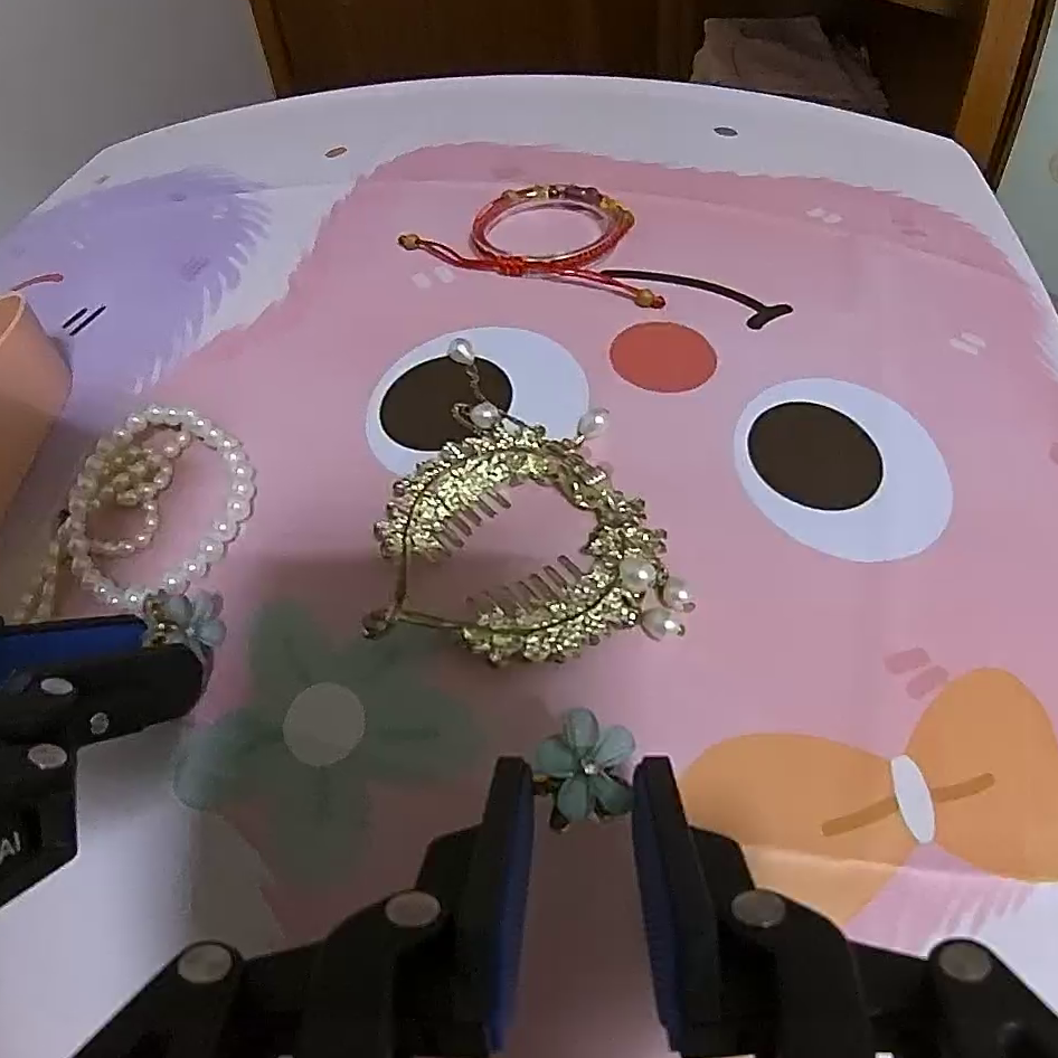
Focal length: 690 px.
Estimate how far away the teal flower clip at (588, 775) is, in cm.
13.2
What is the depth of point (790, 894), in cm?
13.2
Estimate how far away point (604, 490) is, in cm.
18.1
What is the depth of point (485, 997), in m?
0.068
